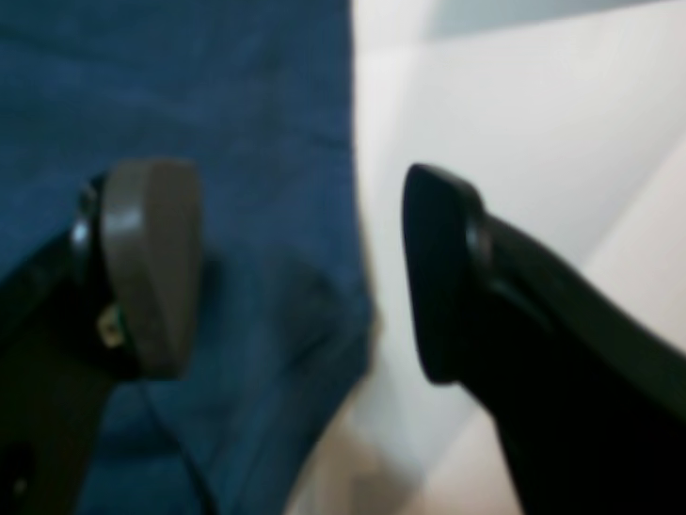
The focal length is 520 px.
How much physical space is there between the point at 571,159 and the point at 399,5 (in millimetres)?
96

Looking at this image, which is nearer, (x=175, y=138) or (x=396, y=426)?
(x=175, y=138)

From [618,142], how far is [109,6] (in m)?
0.202

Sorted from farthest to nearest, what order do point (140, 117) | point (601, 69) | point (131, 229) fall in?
point (601, 69), point (140, 117), point (131, 229)

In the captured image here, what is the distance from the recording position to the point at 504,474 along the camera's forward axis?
249 mm

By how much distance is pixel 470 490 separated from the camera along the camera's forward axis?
0.245 metres

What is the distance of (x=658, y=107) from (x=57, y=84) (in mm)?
233

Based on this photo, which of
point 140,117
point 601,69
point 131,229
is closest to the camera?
point 131,229

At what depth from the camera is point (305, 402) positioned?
0.204 m

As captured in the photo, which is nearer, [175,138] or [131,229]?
[131,229]

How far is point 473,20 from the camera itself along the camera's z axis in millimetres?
189

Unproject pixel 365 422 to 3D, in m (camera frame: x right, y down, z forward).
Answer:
(0.009, 0.068, 0.219)

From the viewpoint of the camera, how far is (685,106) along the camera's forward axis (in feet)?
0.755

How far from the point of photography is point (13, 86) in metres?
0.147

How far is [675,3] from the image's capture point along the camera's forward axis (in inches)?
8.49

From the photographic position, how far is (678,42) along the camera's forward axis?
22.1 cm

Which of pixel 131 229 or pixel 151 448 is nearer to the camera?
pixel 131 229

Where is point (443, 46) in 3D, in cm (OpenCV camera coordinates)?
(3.6, -7.6, 18.8)

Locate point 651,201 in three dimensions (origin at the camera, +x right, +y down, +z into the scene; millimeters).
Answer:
(134, -25, 237)

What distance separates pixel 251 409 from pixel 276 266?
0.184 ft

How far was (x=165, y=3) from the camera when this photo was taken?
0.156m

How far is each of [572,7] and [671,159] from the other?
3.29 inches
